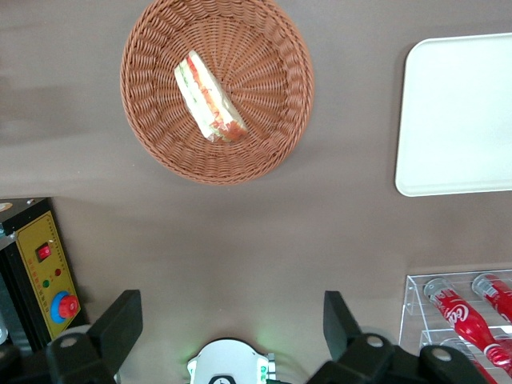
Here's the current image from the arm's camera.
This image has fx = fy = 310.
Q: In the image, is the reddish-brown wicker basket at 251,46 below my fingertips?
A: No.
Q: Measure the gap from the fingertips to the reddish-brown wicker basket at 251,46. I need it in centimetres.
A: Looks like 43 centimetres.
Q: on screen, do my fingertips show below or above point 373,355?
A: In the picture, the fingertips are above point 373,355.
